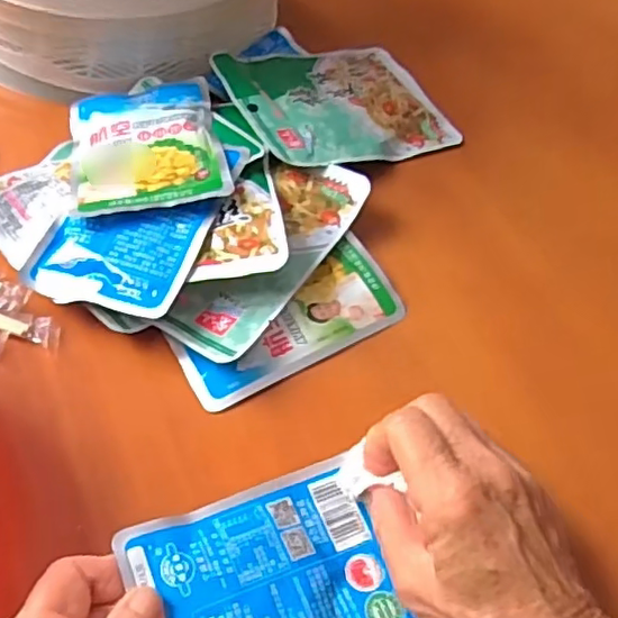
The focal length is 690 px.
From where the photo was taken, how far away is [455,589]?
0.26 m

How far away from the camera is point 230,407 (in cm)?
34.6

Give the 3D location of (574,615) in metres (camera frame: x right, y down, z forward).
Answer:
(0.094, 0.109, 0.255)

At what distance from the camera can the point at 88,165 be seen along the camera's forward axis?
0.39 m

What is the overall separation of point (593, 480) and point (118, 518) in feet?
0.77

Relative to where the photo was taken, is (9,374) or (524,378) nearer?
(9,374)

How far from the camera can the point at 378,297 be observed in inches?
15.40

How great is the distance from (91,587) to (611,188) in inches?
15.90

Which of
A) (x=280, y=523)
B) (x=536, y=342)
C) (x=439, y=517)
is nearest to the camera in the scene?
(x=439, y=517)

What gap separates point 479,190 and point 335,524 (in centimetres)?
24.1

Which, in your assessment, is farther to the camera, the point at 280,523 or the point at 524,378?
the point at 524,378

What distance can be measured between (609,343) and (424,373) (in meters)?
0.11

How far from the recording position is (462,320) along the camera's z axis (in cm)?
39.6

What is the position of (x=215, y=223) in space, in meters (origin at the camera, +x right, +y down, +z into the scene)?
(-0.051, -0.046, 0.368)

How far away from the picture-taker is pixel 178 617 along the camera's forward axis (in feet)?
0.90

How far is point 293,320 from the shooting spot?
0.37 meters

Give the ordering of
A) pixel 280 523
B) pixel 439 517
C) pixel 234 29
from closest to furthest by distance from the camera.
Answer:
1. pixel 439 517
2. pixel 280 523
3. pixel 234 29

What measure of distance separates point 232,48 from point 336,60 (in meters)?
0.08

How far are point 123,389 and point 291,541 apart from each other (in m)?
0.11

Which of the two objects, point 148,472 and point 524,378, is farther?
point 524,378

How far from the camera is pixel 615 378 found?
1.277ft

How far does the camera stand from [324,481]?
0.33 m

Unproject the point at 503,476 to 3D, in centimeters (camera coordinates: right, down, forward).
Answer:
(7.4, 6.5, 27.3)
